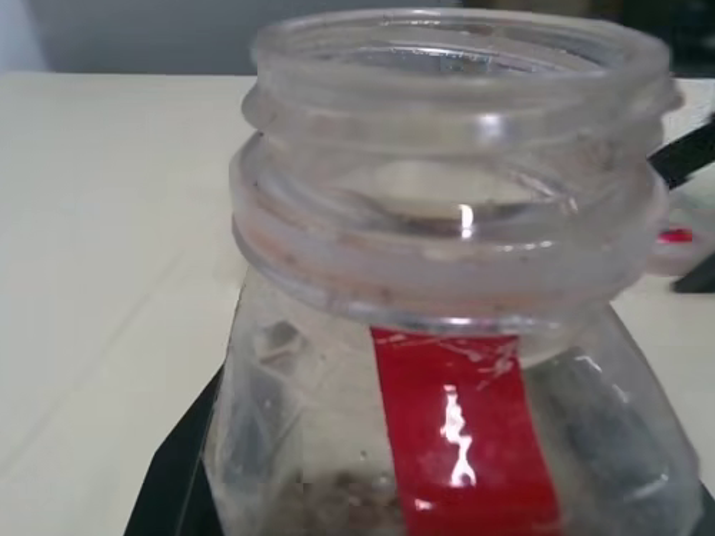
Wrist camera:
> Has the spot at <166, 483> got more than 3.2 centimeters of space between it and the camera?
Yes
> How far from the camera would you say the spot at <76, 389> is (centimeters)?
22.9
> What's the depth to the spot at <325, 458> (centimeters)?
8.4
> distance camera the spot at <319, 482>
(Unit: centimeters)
7.9
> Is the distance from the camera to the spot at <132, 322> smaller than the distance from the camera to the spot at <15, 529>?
No
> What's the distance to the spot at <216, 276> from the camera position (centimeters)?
27.7
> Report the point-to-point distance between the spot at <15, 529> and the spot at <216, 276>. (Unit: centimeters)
13.5
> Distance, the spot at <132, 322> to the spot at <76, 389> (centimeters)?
4.3
